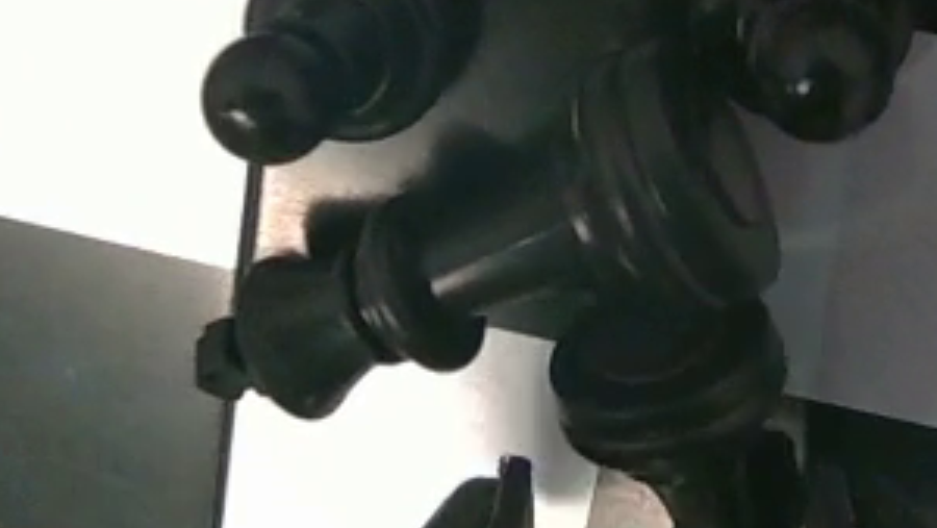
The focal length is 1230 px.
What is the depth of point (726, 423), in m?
0.086
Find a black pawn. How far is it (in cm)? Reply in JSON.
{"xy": [351, 45], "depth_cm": 8.1}
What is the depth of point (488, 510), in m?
0.081
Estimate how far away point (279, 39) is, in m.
0.074
